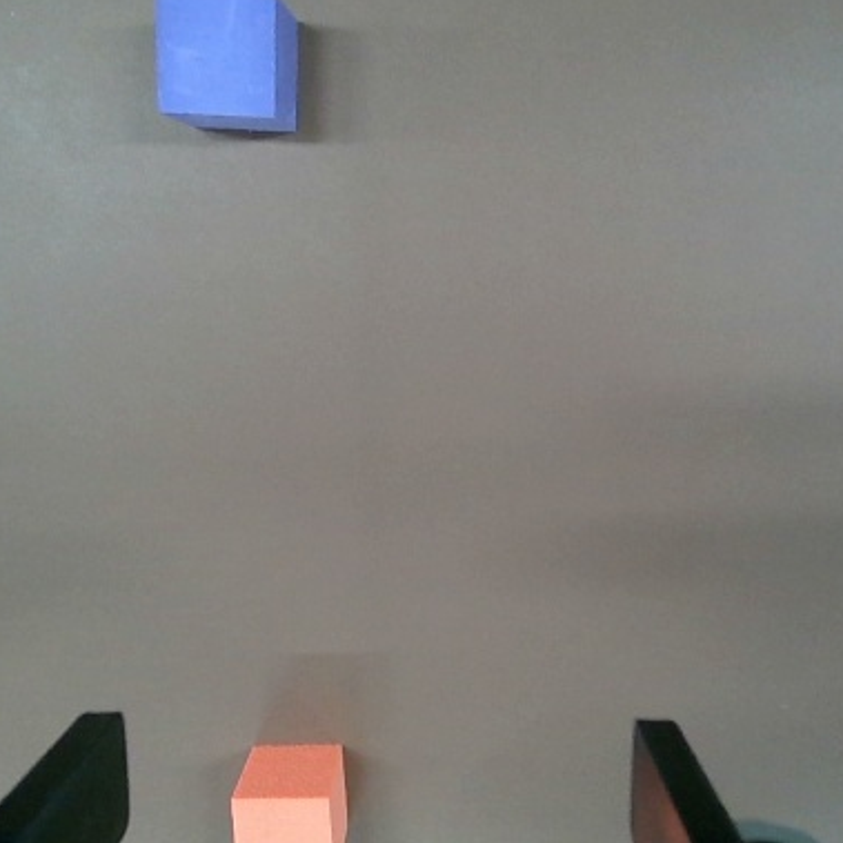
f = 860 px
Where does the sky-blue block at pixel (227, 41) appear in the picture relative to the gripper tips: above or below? above
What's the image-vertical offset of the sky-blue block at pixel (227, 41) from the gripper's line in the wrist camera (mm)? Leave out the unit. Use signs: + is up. +215
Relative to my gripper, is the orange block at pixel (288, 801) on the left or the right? left
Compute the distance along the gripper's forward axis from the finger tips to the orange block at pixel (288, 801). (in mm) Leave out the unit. 333
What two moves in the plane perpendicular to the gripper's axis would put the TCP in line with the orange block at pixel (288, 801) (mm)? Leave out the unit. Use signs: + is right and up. -80, -210
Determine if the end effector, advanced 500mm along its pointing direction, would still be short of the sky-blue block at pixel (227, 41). no
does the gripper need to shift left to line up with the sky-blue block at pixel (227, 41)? yes
